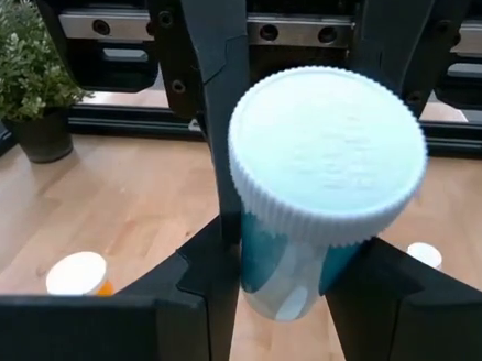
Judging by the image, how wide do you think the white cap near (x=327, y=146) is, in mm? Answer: About 25mm.
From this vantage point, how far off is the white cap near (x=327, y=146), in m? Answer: About 0.047m.
